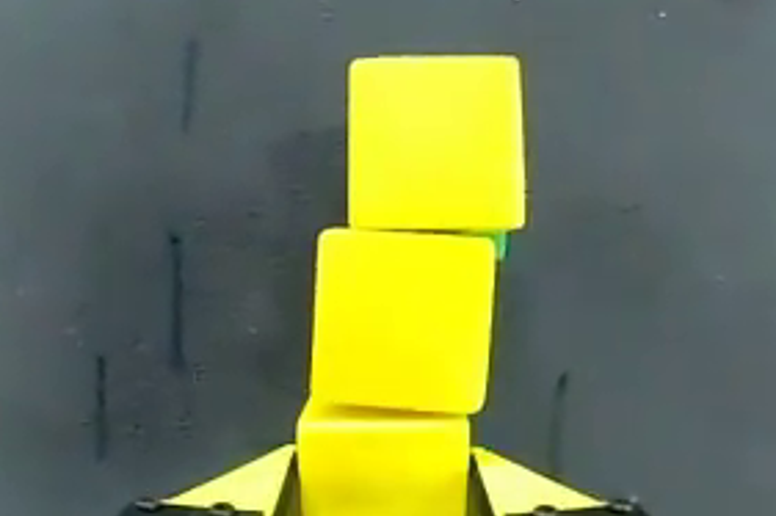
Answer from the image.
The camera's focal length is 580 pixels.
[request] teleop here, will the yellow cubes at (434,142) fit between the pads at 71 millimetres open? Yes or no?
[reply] Yes
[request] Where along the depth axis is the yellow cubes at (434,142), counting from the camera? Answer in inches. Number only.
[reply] 3.8
